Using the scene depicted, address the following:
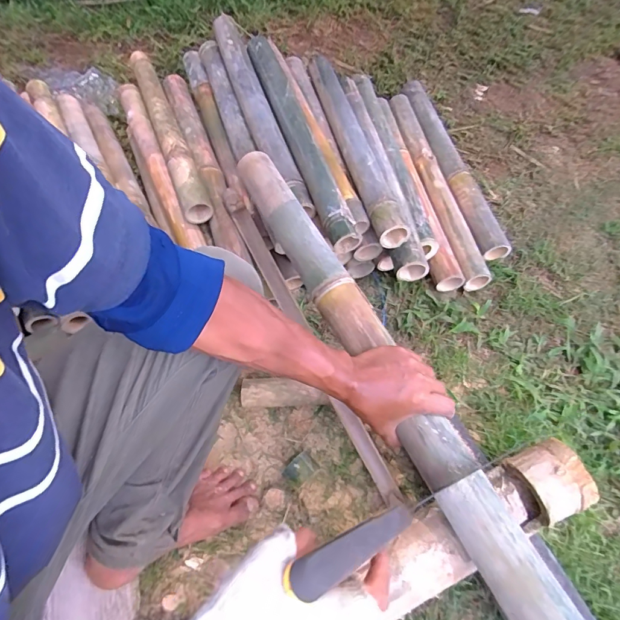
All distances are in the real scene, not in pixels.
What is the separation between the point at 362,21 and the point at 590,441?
4.932ft

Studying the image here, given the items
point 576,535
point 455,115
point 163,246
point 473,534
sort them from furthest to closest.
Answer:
point 455,115 > point 576,535 > point 473,534 > point 163,246

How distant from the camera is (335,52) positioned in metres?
1.321

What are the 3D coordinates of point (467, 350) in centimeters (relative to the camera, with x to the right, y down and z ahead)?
(31.5, 8.0, 81.4)

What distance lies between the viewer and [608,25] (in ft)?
4.664

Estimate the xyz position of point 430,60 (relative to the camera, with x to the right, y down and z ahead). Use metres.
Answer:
(0.387, -0.798, 1.299)

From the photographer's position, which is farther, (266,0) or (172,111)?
(266,0)

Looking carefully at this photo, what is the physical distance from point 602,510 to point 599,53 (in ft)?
4.774

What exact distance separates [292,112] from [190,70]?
16.33 inches

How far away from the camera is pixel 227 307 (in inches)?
15.16

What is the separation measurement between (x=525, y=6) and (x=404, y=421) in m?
1.737

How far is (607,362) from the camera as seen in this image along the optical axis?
2.536 ft

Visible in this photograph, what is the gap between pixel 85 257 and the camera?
25.9 cm

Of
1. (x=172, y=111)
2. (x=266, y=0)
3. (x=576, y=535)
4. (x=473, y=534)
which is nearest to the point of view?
(x=473, y=534)

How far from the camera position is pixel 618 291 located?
2.872 ft

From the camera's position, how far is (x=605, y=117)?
3.897ft

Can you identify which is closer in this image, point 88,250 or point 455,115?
point 88,250

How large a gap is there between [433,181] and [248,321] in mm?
752

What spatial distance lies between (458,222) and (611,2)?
140.9 cm

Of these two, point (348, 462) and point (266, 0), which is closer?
point (348, 462)

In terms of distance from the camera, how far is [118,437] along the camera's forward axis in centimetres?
43.6

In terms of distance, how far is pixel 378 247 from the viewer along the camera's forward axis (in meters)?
0.796

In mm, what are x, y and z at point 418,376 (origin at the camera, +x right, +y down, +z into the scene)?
(133, 81, 494)
